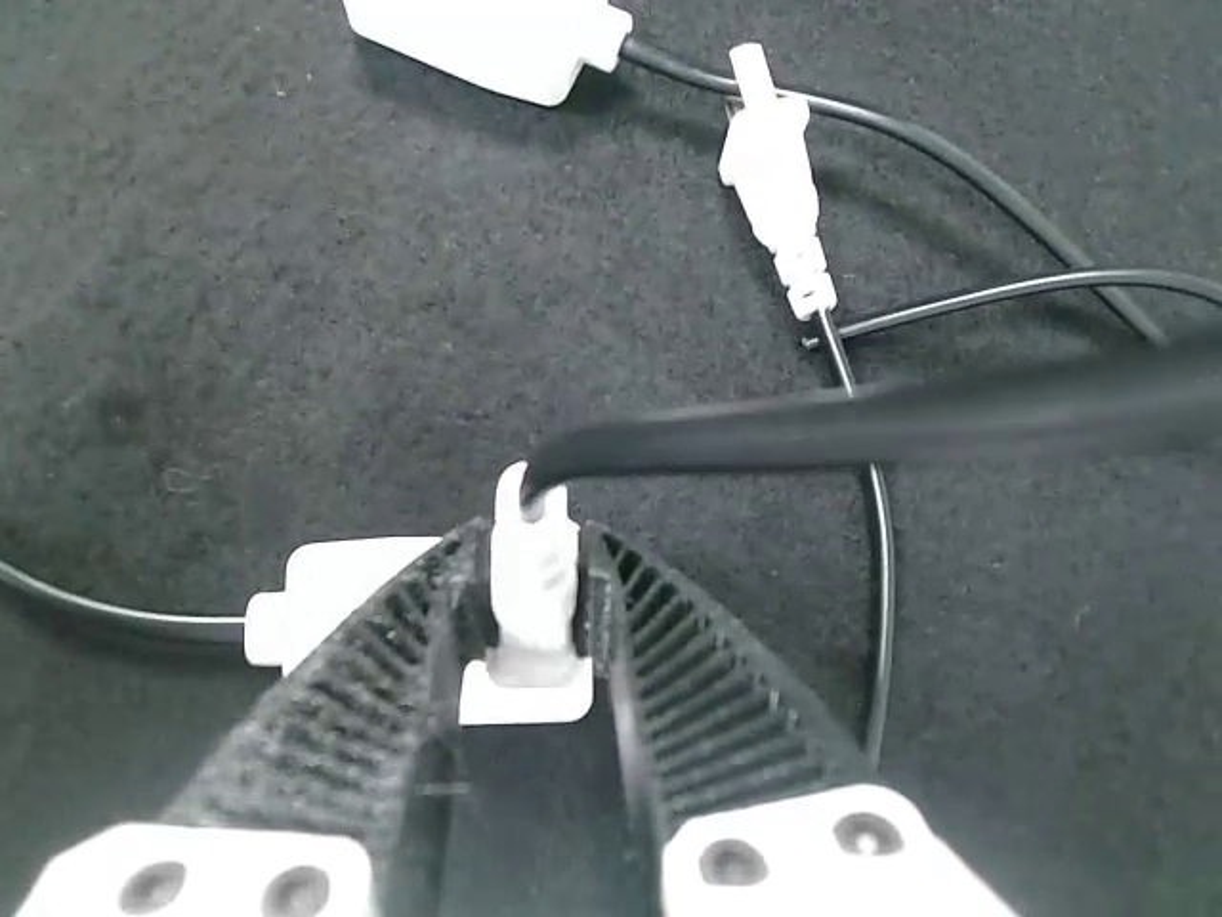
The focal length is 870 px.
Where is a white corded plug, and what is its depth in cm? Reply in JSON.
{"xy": [766, 161], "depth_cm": 16.3}
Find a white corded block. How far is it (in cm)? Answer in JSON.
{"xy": [524, 48], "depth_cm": 16.6}
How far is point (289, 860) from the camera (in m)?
0.073
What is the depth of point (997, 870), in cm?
15.2
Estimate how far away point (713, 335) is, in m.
0.171
